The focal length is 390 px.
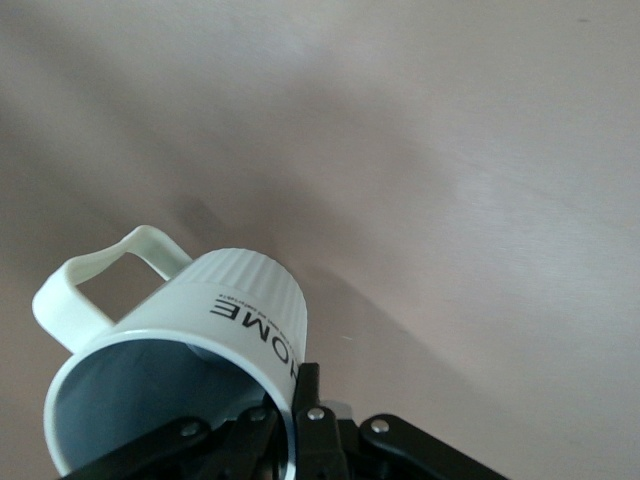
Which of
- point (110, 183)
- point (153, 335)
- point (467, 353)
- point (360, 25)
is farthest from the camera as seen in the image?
point (110, 183)

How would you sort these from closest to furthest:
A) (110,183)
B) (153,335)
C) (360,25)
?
(153,335)
(360,25)
(110,183)

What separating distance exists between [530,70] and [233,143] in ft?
0.60

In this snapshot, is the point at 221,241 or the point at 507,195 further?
the point at 221,241

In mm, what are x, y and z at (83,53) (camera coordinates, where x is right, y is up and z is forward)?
(-163, 128, 261)

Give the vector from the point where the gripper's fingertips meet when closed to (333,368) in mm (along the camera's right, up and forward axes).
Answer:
(19, -30, 110)

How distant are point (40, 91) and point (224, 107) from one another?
13.9cm

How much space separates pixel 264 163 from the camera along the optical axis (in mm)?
254

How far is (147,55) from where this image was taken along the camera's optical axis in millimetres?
254

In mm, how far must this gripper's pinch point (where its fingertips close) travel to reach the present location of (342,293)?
104

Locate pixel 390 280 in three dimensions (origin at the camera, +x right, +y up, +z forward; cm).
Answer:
(4.4, -2.5, 25.3)

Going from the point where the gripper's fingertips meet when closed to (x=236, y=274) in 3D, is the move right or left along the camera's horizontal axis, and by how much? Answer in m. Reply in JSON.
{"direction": "left", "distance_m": 0.023}

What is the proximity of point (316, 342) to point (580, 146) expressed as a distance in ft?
0.66

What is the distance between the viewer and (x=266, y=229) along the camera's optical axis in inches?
10.31

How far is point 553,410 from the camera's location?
24.9 centimetres

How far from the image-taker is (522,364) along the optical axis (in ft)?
0.81

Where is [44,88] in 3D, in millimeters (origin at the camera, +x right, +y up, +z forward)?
(-197, 108, 271)

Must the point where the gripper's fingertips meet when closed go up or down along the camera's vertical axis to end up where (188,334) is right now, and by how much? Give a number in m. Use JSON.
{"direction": "up", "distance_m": 0.033}

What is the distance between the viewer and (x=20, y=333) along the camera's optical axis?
0.32 meters

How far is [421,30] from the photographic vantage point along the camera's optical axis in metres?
0.22

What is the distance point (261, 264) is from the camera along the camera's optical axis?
0.567ft

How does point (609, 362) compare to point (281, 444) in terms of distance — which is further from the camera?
point (609, 362)

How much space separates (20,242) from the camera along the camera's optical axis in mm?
304

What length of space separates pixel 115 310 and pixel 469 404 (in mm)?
268

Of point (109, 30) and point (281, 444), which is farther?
point (109, 30)

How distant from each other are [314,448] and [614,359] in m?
0.23

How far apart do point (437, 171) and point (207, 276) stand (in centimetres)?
15.4
